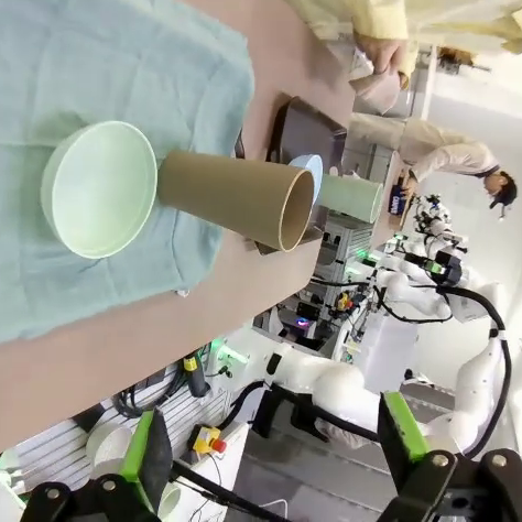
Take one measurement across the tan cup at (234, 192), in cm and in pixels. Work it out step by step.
Physical span ≈ 7.1 cm
Edge pixels: (227, 228), (241, 160)
Span in pixels = √((241 - 227)² + (228 - 160)²) = 69 px
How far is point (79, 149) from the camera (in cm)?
31.5
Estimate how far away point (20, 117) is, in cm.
26.1
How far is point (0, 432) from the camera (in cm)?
33.9
